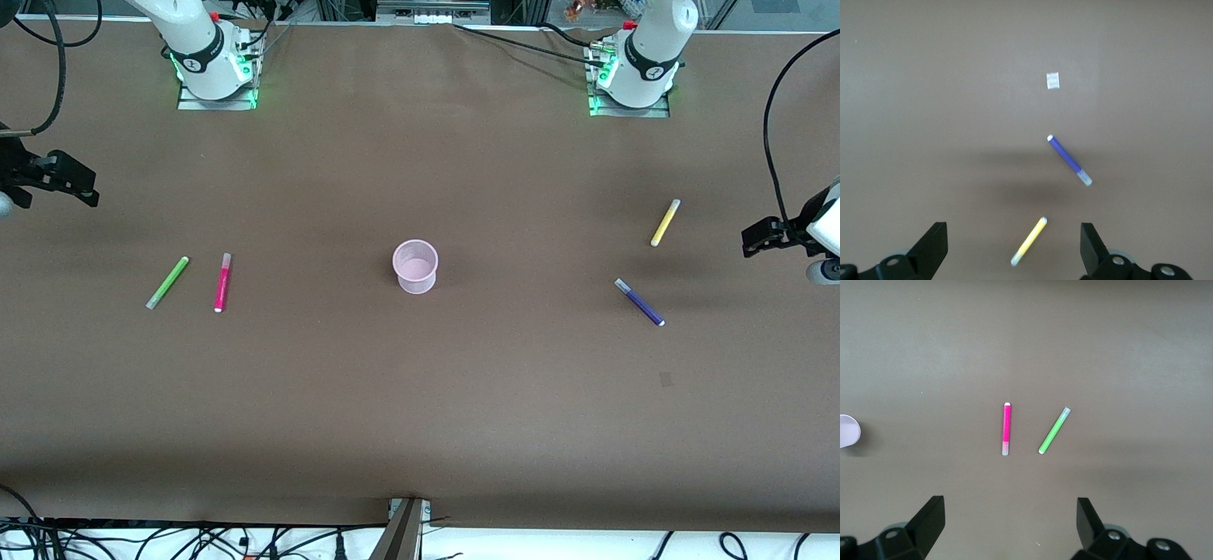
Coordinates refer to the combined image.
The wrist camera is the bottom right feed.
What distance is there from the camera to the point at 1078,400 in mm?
559

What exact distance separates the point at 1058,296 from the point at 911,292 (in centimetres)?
34.9

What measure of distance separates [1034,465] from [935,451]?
260 millimetres

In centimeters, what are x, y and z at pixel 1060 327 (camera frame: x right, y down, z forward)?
(7.8, -22.4, 53.7)

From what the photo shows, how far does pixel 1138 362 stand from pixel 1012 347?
308 mm

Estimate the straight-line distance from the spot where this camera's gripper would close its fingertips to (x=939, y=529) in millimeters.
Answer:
52

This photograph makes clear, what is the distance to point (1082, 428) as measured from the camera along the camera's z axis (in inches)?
22.37

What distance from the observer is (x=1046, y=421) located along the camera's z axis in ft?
1.863

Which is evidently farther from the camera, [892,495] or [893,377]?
[892,495]

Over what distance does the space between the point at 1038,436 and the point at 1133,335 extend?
1.097 feet

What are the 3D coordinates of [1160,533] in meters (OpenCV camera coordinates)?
(0.357, 0.304, 0.603)

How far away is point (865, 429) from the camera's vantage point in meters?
0.581

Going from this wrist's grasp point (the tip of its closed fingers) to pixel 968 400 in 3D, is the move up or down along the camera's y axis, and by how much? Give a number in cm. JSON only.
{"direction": "up", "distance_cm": 11.1}

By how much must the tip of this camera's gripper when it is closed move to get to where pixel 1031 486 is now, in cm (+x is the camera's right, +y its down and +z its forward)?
(2.1, 11.3, 42.9)

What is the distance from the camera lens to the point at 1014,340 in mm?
543

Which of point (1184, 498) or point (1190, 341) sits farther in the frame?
point (1184, 498)

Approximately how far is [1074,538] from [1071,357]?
0.478 m

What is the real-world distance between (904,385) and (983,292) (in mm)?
300

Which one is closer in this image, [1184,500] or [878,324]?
[878,324]

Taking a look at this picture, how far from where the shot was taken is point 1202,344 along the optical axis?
0.535m

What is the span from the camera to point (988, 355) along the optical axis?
1.804ft

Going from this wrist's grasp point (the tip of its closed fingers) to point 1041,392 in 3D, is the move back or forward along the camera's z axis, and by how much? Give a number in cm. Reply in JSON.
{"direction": "forward", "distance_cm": 39.5}

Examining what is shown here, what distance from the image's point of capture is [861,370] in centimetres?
56.2

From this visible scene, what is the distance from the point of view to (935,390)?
564 millimetres

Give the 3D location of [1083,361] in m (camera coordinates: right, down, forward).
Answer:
(0.134, -0.143, 0.547)
